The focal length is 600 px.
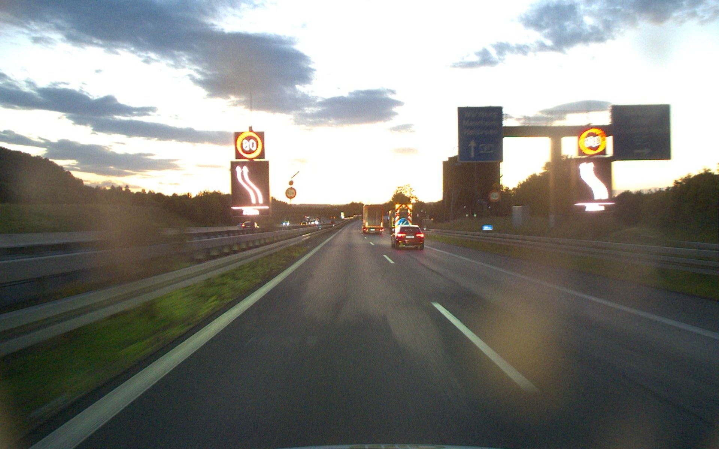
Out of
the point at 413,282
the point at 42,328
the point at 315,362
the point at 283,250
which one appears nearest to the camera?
the point at 42,328

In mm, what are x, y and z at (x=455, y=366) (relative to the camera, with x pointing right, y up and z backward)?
(974, -1497, -6494)

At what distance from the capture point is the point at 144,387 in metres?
5.64

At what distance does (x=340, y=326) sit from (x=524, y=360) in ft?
10.2

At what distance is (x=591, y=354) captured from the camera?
7.24 meters

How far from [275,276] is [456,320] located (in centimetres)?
883

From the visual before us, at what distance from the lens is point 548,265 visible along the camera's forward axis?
23356mm

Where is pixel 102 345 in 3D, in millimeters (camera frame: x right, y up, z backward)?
(-3110, -1403, -7153)

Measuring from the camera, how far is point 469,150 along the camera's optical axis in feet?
130

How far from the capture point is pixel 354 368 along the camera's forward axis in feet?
21.3

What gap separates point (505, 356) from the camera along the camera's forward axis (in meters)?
7.12

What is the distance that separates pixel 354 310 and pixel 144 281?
390cm

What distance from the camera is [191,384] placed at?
576 centimetres

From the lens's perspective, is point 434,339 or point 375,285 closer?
point 434,339

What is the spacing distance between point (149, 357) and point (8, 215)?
77.4 m

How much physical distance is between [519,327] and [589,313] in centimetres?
228

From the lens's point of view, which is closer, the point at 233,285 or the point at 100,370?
the point at 100,370

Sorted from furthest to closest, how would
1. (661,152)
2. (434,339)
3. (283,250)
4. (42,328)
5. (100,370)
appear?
1. (661,152)
2. (283,250)
3. (434,339)
4. (100,370)
5. (42,328)

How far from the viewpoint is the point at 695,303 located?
12.4 m

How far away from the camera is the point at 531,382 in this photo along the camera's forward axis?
594 cm

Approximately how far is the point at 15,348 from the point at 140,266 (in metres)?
4.23

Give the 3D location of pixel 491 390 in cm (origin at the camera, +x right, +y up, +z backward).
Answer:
(118, -151, -565)

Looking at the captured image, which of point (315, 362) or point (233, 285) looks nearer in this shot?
point (315, 362)
